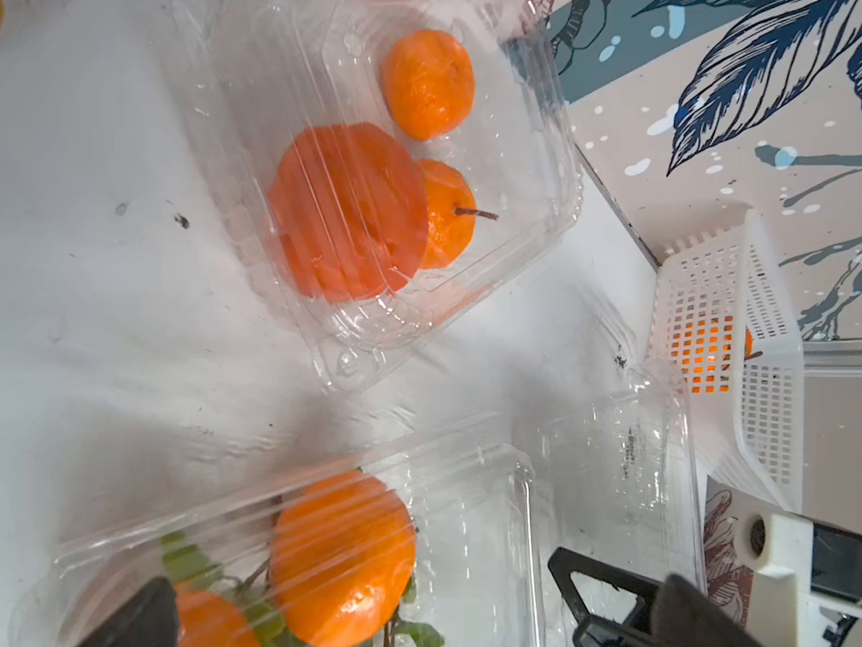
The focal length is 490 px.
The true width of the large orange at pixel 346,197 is 66 mm.
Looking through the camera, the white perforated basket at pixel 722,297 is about 525 mm away.
